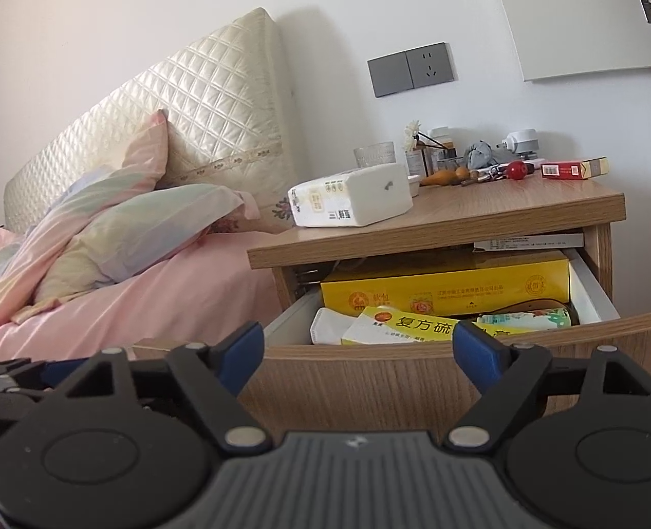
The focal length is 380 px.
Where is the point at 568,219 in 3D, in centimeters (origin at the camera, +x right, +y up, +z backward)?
(21.5, 3.7, -28.9)

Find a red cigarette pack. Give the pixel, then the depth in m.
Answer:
(575, 169), 0.378 m

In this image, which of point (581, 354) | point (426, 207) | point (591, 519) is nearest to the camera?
point (591, 519)

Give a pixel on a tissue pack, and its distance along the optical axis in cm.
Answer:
(352, 194), 38.6 cm

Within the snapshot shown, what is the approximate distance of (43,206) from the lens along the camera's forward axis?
1205 millimetres

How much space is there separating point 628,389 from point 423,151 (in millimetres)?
692

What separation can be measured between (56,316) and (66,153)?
1.03m

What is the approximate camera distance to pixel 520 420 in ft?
0.21

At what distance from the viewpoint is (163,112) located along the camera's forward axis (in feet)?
2.72

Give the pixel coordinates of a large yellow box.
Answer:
(445, 284)

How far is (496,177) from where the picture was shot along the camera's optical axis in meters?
0.55

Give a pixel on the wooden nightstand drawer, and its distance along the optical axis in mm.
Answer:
[403, 379], 183 mm

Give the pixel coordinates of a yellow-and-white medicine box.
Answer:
(403, 326)

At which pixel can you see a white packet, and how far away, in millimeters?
[331, 326], 374 millimeters

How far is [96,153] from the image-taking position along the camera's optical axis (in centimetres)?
98.6

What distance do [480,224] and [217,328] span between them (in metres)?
0.36

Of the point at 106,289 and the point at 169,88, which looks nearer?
the point at 106,289

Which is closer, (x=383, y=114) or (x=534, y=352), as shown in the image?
(x=534, y=352)

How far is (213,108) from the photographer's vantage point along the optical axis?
76.5cm

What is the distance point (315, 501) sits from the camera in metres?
0.04

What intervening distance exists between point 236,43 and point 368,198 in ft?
1.91

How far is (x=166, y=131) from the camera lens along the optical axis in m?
0.83

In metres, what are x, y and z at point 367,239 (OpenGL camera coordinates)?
(0.041, 0.025, -0.370)
